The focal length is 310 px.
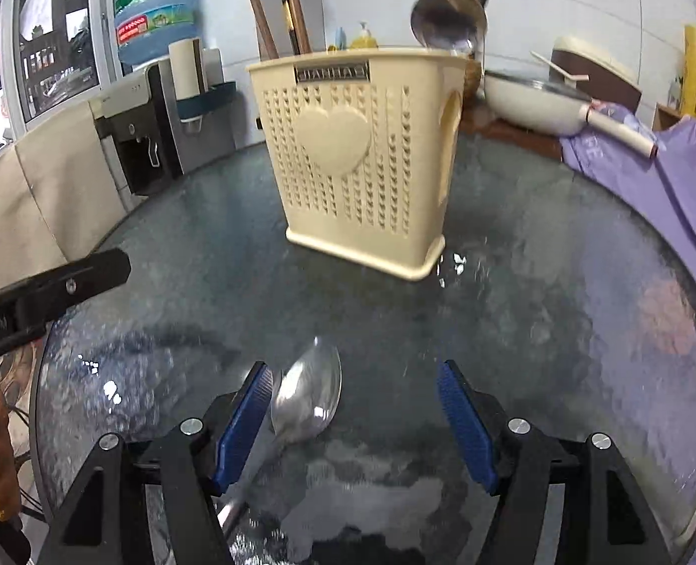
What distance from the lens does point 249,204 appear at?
34.1 centimetres

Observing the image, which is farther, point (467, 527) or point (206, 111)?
point (206, 111)

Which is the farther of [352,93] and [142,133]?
[142,133]

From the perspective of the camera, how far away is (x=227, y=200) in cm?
35.7

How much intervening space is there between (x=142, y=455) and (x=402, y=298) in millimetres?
183

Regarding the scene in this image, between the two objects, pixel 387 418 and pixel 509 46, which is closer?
pixel 387 418

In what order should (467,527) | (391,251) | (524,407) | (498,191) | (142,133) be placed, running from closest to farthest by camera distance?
(467,527) → (524,407) → (391,251) → (498,191) → (142,133)

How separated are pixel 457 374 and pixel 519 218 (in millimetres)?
253

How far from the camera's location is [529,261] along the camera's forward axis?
0.764 ft

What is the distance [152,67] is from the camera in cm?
52.4

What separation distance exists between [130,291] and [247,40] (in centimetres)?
83.4

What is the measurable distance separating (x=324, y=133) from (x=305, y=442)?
182 mm

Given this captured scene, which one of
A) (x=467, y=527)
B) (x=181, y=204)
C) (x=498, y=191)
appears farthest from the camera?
(x=181, y=204)

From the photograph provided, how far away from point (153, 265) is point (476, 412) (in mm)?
310

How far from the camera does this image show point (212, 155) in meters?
0.853

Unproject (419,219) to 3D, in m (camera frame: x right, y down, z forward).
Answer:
(0.046, -0.041, 0.193)

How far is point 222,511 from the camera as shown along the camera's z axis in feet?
0.367

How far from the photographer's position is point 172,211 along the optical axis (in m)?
0.358

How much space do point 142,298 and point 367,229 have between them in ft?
0.683

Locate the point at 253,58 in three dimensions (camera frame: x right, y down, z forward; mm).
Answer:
(-280, -659, 692)

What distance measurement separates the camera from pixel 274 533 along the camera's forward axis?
0.346 ft

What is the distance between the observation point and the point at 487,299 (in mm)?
205

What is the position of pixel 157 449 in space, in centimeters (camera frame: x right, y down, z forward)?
(-5.4, 4.7, 6.5)
